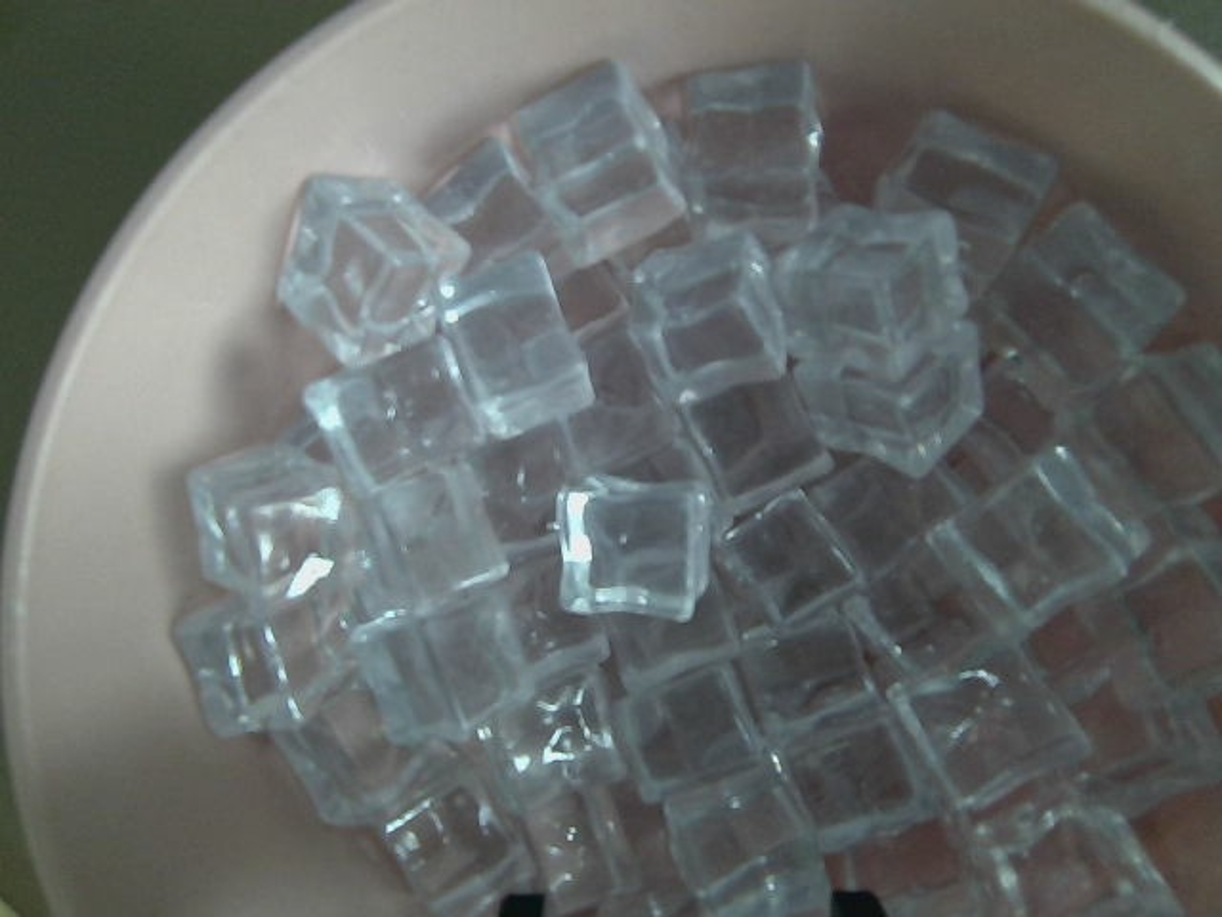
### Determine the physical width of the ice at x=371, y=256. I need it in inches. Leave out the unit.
1.0

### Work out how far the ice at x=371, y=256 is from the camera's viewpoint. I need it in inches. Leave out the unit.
5.7

